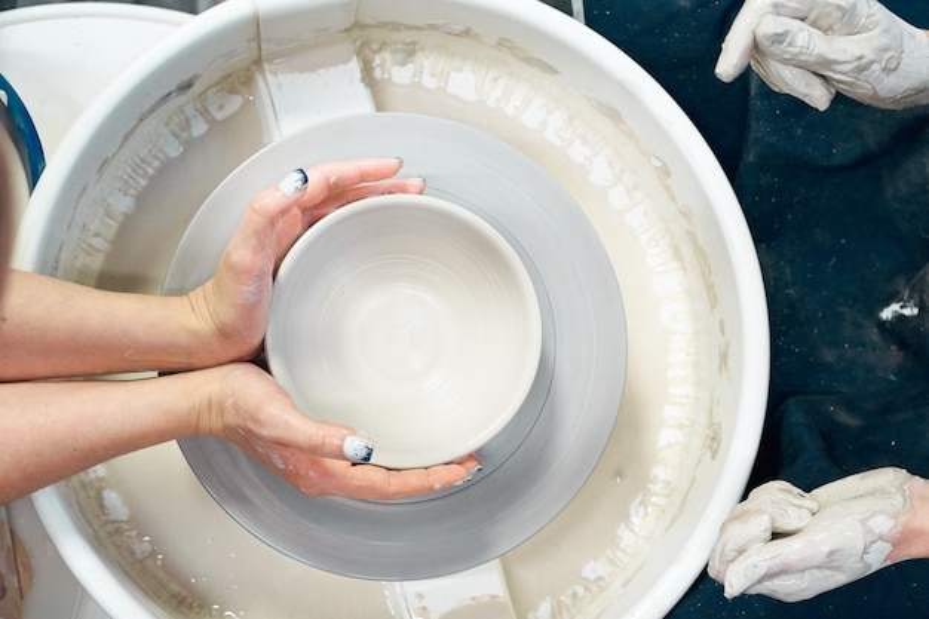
From the look of it, the pottery wheel is 94.1cm from the camera.
A string stretched from the pottery wheel near 534,429 to pixel 460,257 would measure 12.6cm.
Along the camera's viewing axis, pixel 172,419 is 89.7cm out.
The distance between the lens and pixel 460,257 is 92.8cm.
